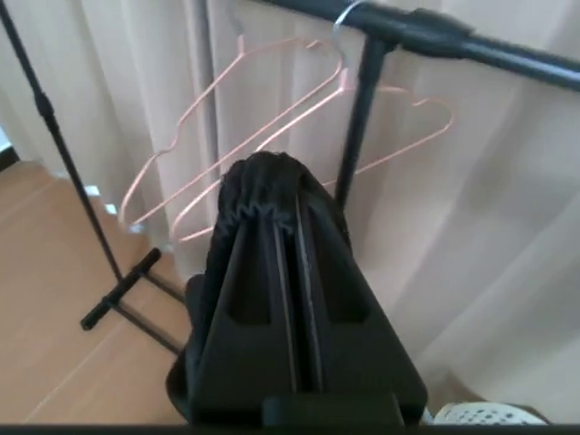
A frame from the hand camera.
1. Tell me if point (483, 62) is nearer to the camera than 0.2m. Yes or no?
No
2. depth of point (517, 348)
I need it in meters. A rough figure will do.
About 0.87m from the camera.
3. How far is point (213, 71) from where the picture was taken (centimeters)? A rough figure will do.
Somewhere near 74cm.
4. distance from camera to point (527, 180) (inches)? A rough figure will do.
Somewhere near 24in.
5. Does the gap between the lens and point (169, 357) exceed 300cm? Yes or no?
No
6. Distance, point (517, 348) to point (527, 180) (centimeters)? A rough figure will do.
The distance is about 44cm.
